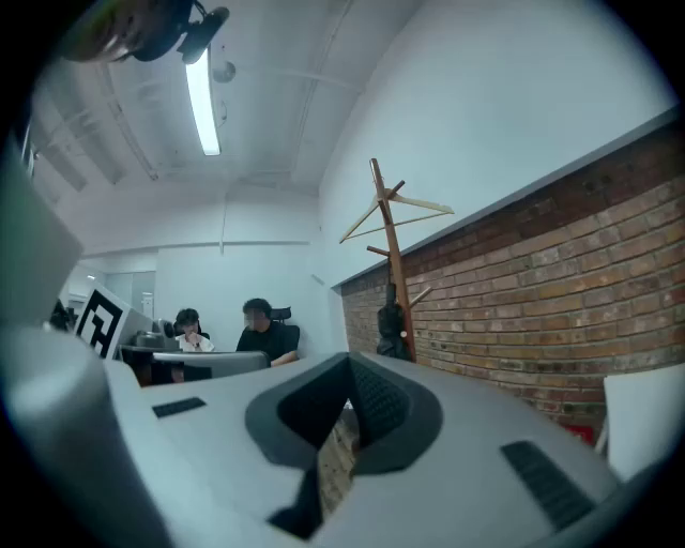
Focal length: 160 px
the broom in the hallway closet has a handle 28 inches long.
From where this photo was taken, how far away is the spot located at (x=391, y=320)? No need to be exact. Write numbers in words.
=> Forty-five centimetres.
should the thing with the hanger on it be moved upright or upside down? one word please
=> upright
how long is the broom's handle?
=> the broom's handle is 28 inches long.
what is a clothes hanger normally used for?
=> it's used for hanging up clothes like coats and shirts.
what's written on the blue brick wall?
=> the bricks are reddish-brown, with no visible writing
